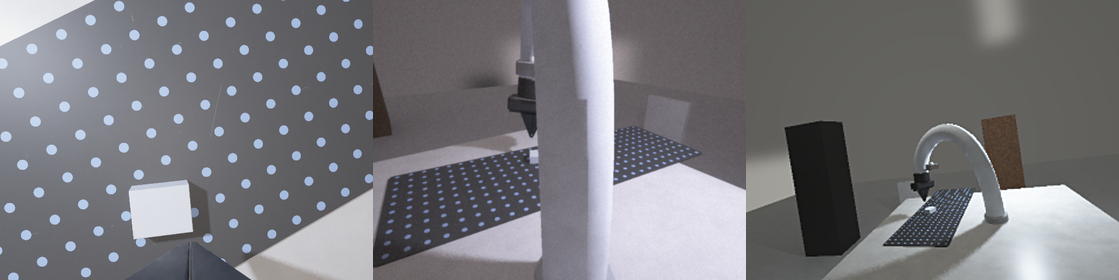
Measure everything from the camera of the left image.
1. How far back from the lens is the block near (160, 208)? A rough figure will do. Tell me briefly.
182 mm or so.
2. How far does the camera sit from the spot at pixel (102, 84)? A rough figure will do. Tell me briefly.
It's about 192 mm away.
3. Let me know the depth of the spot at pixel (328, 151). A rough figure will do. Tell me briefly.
About 210 mm from the camera.
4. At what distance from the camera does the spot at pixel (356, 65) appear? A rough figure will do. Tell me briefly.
Roughly 209 mm from the viewpoint.
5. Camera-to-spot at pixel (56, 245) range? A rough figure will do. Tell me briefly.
194 mm from the camera.
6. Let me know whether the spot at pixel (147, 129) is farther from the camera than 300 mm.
no
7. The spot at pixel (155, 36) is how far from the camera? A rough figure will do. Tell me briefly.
About 194 mm from the camera.
